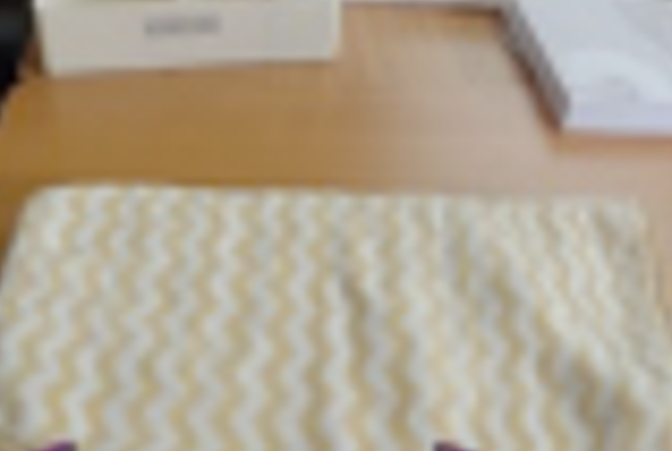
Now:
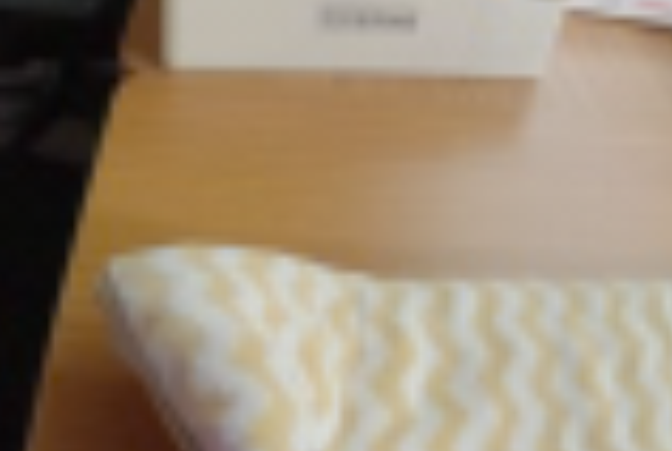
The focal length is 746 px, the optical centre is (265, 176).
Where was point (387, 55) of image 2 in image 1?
[202, 52]
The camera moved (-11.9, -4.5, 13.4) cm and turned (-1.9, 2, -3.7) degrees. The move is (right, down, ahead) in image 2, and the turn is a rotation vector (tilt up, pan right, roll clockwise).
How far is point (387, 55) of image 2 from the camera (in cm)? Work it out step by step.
In image 1: (202, 52)
Lens distortion: small
Without the rotation = (202, 52) rotated by (1.9, -2, 3.7) degrees = (184, 21)
Parallax in x = 184 - 387 = -203 px
Pixels from centre = 184 - 265 = -81 px
Depth = (focal length * move right - pixels from centre * move ahead) / parallax = (746 * (-11.9) - (-81) * 13.4) / (-203) = (-8877.4 - (-1085.4)) / (-203) = -7792 / (-203) = 38.4 cm
